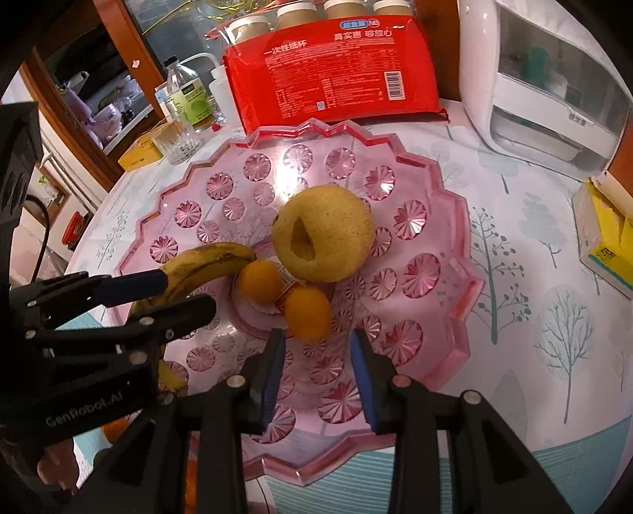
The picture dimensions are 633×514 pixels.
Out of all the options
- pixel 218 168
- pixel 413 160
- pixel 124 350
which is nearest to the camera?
pixel 124 350

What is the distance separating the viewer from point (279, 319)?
7.34 inches

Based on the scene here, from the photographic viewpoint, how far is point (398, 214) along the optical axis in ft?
0.54

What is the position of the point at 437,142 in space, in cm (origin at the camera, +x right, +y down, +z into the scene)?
(15.5, -16.8, 25.1)

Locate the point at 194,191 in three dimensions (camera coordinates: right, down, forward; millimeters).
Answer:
(-125, -82, 215)

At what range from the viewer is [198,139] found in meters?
0.37

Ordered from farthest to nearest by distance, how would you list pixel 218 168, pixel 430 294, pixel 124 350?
pixel 218 168 > pixel 430 294 > pixel 124 350

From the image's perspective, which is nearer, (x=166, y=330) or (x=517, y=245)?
(x=166, y=330)

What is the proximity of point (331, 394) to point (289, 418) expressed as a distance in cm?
2.7

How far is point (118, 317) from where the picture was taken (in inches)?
5.72

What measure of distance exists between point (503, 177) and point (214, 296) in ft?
1.11

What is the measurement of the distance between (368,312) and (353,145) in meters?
0.14

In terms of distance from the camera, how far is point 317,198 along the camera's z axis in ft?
0.48

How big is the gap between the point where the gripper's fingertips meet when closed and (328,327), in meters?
0.04

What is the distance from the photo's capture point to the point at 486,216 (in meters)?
0.19

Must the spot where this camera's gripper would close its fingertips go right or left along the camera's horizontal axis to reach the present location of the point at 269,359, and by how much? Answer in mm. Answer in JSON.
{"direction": "left", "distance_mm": 21}

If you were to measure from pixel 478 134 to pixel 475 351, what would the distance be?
29.7 centimetres

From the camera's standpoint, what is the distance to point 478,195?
0.20 meters

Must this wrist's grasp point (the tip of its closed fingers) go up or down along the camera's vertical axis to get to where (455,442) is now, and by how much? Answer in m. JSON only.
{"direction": "down", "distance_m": 0.018}

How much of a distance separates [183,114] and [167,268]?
1.094 feet

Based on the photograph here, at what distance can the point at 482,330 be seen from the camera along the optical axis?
149 millimetres

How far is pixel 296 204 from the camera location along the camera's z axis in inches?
6.08

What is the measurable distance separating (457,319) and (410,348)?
0.03 meters

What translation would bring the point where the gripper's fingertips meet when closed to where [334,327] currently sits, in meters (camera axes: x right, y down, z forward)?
(0.011, 0.003, 0.040)

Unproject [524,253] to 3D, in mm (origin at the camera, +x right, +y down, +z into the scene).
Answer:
(193, -18, 164)

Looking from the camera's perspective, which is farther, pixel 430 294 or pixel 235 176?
pixel 235 176

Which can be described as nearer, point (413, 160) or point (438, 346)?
point (438, 346)
